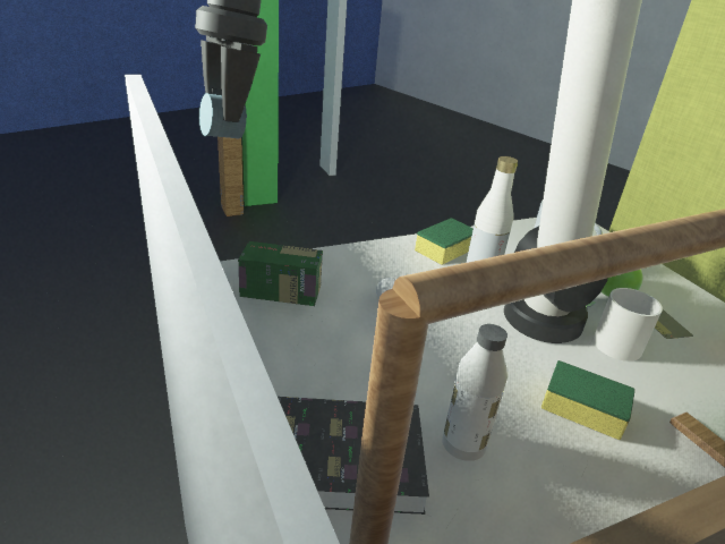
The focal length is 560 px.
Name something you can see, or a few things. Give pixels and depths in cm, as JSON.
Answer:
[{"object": "box", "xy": [280, 273], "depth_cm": 86.3}, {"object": "mug", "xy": [627, 326], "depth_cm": 81.1}, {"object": "bottle", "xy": [476, 396], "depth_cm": 60.0}, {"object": "sponge", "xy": [444, 240], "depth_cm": 103.1}]

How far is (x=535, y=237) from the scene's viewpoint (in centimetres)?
85.4

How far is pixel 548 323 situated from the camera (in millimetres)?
844

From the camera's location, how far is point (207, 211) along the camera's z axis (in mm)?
2714

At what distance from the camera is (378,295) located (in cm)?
89.6

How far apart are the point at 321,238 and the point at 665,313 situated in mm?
1783

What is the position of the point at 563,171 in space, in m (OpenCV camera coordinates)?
(0.267, -0.133, 0.740)

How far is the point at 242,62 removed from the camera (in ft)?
1.654

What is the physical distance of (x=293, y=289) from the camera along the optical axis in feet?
2.872

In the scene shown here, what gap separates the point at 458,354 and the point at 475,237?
0.710 ft

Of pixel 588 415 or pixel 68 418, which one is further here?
pixel 68 418

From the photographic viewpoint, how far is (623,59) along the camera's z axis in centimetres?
65.3

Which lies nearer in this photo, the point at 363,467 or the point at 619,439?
the point at 363,467

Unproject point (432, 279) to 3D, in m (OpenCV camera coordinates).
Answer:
(0.032, 0.003, 0.258)

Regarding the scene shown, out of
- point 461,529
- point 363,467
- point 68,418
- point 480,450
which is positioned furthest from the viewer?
point 68,418

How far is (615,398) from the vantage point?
0.709 m

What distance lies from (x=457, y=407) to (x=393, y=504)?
1.015 feet

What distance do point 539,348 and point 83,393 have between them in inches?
54.09
